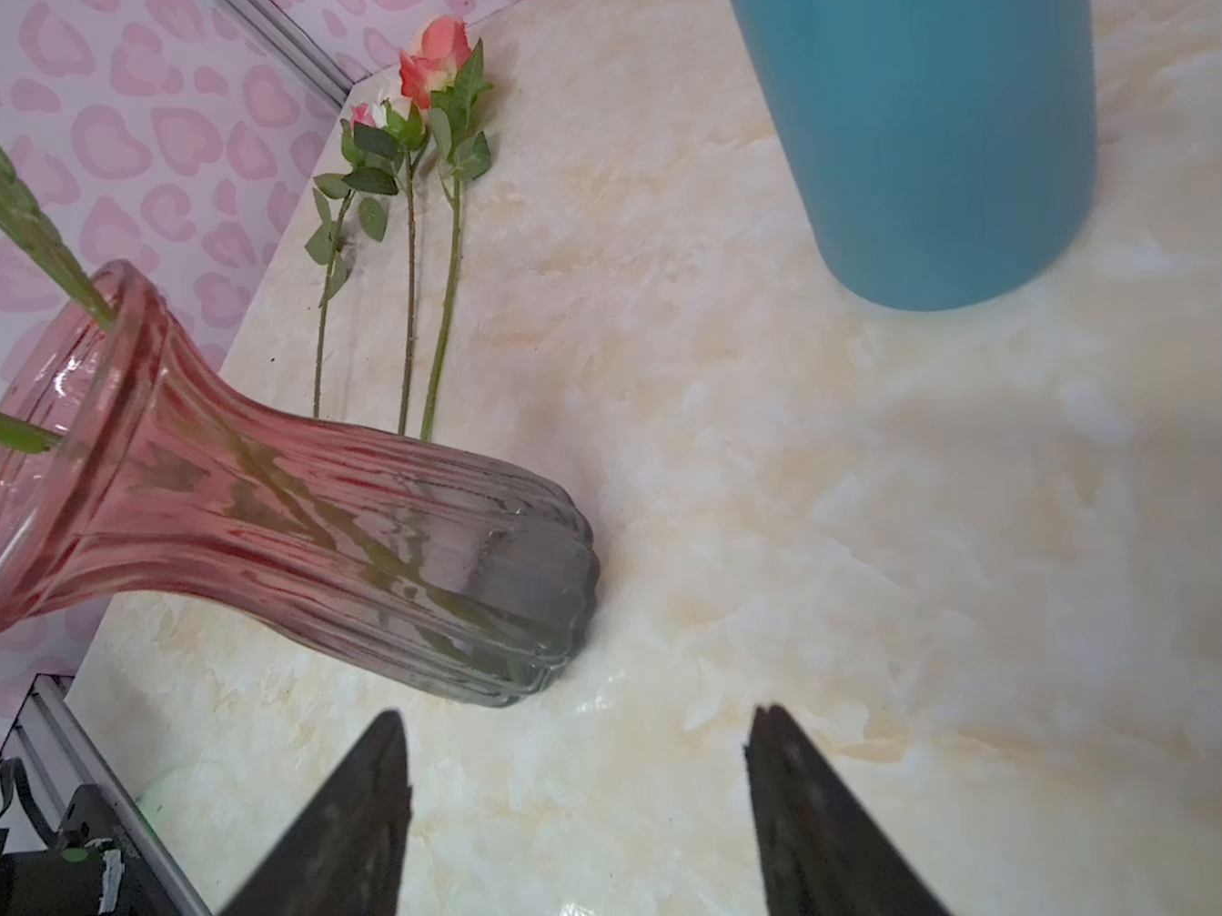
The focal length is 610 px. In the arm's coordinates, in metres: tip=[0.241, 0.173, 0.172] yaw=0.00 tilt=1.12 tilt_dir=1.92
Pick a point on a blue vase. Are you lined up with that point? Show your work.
Blue vase: pixel (908, 63)
Where the gripper would land if lowered straight down: (847, 765)
Error right in the image ≈ 0.081 m
Error up in the image ≈ 0.146 m
Image right, in the arm's axes = (cos(yaw), sin(yaw)) = (cos(0.00), sin(0.00)) = (1.000, 0.000)
Image up, in the arm's axes = (-sin(yaw), cos(yaw)) = (0.000, 1.000)
Move = error right × image right + error up × image up = 0.081 × (1.000, 0.000) + 0.146 × (0.000, 1.000) = (0.081, 0.146) m
New position = tip + move = (0.241, 0.173) + (0.081, 0.146) = (0.322, 0.319) m
Distance to move = √(0.081² + 0.146²) = 0.167 m
Lined up (within 0.02 m)? 0.167 ≥ 0.02, so no
